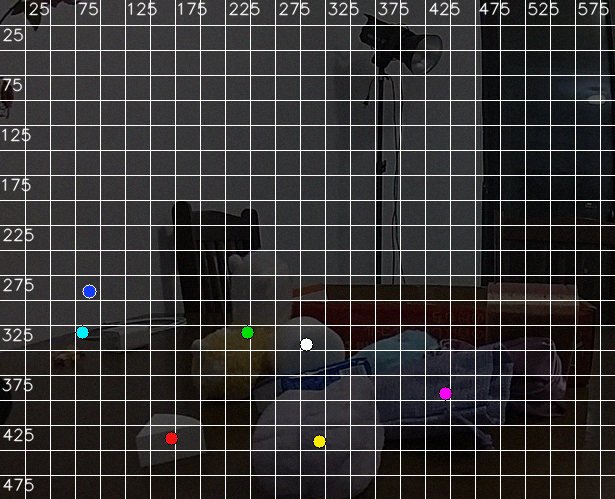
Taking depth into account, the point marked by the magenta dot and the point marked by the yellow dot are 11 cm apart.
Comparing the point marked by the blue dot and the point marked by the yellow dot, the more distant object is the point marked by the blue dot.
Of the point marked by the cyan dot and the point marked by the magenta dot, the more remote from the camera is the point marked by the cyan dot.
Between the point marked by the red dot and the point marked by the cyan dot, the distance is 65 cm.
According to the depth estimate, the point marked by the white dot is 44 cm from the camera.
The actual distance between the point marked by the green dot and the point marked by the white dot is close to 5 cm.
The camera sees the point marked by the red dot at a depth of 31 cm.
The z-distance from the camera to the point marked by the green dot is 45 cm.
